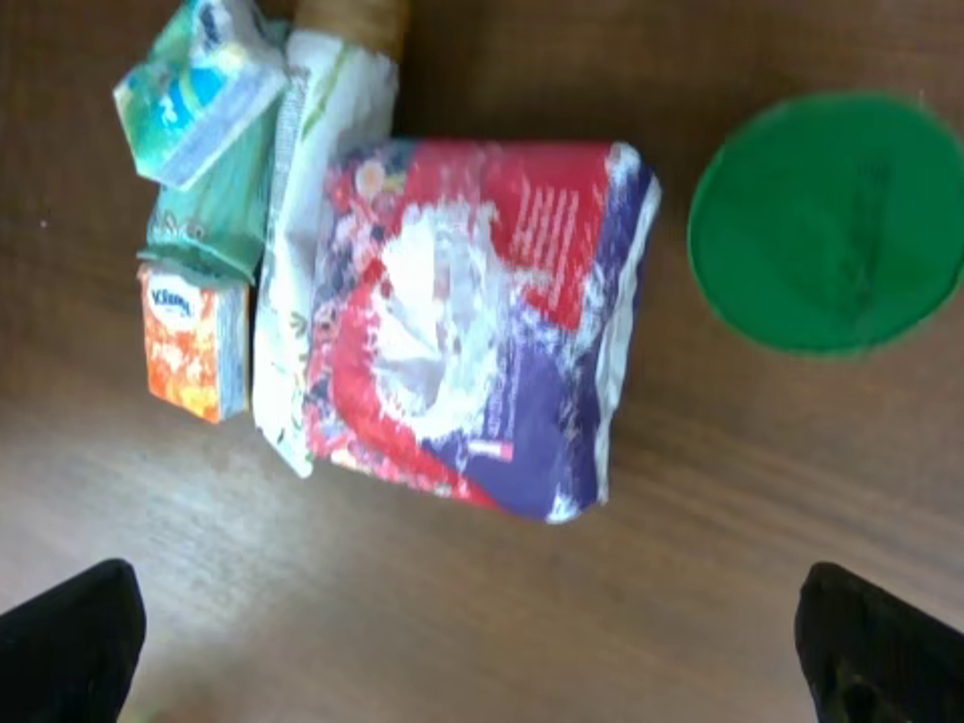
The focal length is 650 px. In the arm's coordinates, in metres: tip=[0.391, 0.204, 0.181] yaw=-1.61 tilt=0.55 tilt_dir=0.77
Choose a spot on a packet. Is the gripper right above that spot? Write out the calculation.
Packet: at (478, 260)
Spot straight below the gripper: (650, 420)
Error right in the image ~ -0.048 m
Error up in the image ~ 0.060 m
Image right, in the arm's axes = (cos(yaw), sin(yaw)) = (cos(-1.61), sin(-1.61)) = (-0.039, -0.999)
Image up, in the arm's axes = (-sin(yaw), cos(yaw)) = (0.999, -0.039)
Move = error right * image right + error up * image up = -0.048 * (-0.039, -0.999) + 0.060 * (0.999, -0.039) = (0.062, 0.046) m
Target = tip + move = (0.391, 0.204) + (0.062, 0.046) = (0.453, 0.250) m
Distance to move = sqrt(0.062**2 + 0.046**2) = 0.077 m
Lined up (within 0.02 m)? 0.077 >= 0.02, so no
